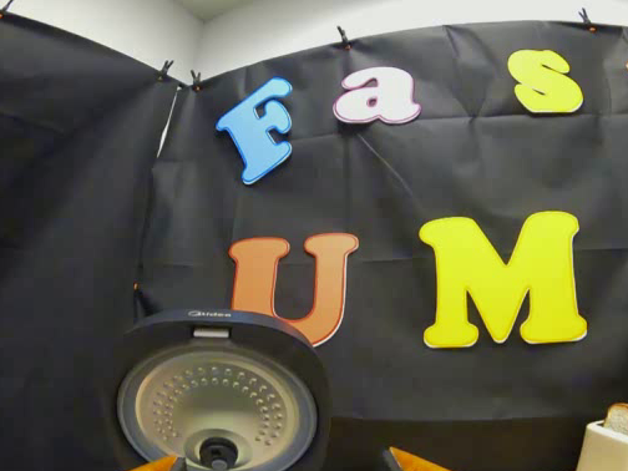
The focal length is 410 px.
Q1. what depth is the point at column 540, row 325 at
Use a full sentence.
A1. The picture puts the point at column 540, row 325 at a depth of 0.648 metres.

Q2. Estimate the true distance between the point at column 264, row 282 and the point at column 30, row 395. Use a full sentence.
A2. In the real scene, the point at column 264, row 282 and the point at column 30, row 395 are separated by 0.654 metres, point to point.

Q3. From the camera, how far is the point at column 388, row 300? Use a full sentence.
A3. The distance between the lens and the point at column 388, row 300 is 0.796 metres.

